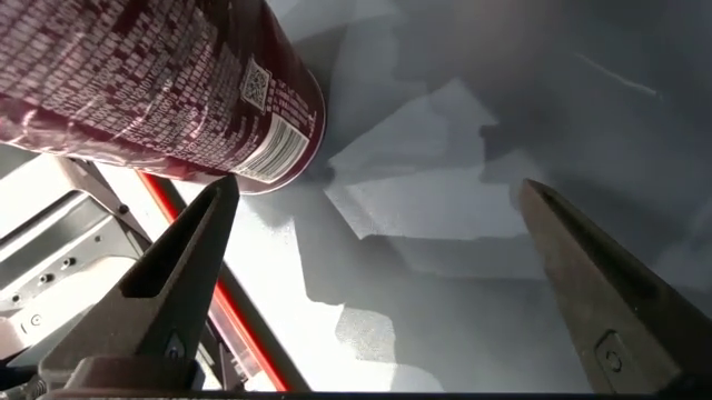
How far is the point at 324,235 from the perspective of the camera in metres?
0.17

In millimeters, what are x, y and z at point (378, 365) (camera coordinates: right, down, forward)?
(11, 73, 161)

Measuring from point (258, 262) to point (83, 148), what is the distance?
0.342 feet

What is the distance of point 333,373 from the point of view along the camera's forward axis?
0.16m

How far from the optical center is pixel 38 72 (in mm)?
61

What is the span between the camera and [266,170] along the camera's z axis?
0.15 meters

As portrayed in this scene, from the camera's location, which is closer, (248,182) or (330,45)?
(248,182)

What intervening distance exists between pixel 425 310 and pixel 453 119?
0.287ft

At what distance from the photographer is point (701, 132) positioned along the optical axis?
15.1cm

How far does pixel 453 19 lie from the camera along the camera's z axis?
173mm

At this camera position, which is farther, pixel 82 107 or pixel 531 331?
pixel 531 331

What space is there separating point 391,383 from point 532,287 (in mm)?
74

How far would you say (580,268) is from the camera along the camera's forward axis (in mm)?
88

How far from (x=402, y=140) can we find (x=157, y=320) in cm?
12.8

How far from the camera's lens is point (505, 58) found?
16.6cm

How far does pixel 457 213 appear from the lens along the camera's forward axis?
0.532ft

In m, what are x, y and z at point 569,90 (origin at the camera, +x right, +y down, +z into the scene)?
(0.096, -0.049, 0.161)

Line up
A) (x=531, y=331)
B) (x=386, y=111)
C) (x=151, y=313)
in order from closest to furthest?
(x=151, y=313) → (x=531, y=331) → (x=386, y=111)

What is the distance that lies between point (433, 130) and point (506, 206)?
0.155 ft

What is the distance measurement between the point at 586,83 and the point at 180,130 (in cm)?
16.5

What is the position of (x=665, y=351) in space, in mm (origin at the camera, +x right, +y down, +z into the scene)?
(55, 27, 64)

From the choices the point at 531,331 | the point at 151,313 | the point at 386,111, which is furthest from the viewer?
the point at 386,111

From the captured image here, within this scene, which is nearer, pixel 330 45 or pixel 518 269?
pixel 518 269
